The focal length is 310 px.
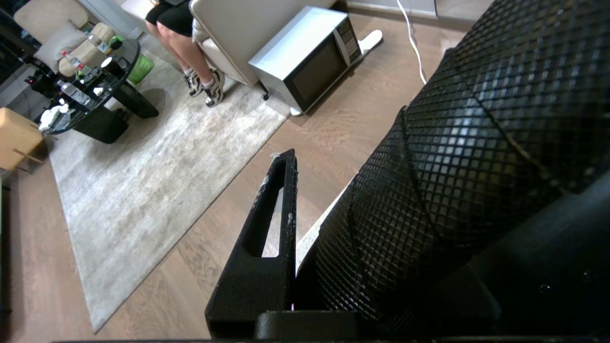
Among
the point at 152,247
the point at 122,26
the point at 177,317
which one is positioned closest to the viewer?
the point at 177,317

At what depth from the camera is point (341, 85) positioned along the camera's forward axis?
1.70 metres

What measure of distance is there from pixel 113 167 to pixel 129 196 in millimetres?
466

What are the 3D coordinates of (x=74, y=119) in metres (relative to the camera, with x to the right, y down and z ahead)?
(-1.622, -0.389, 2.136)

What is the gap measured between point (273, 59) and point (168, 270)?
122.9 cm

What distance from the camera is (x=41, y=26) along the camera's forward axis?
3.02 meters

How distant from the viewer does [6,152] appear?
268.1 cm

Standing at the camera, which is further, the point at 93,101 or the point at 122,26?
the point at 122,26

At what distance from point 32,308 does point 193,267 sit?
1.27 m

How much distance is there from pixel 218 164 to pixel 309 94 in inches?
26.94

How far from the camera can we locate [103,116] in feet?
7.94

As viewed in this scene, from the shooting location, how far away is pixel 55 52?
9.461ft

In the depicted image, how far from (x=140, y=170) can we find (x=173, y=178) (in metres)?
0.41

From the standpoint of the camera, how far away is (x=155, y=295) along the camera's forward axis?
153.8 cm

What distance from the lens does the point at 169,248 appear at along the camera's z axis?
1656 mm

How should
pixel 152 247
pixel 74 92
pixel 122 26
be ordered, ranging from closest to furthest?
pixel 152 247, pixel 74 92, pixel 122 26

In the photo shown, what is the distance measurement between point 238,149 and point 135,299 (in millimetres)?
968

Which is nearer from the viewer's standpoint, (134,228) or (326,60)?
(326,60)

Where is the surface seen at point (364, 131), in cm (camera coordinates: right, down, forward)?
(28.1, -20.9, 147.5)

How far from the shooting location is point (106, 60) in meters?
2.13

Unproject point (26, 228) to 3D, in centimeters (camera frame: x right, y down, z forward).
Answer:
(-226.3, 43.6, 246.5)

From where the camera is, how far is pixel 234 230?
1.53m
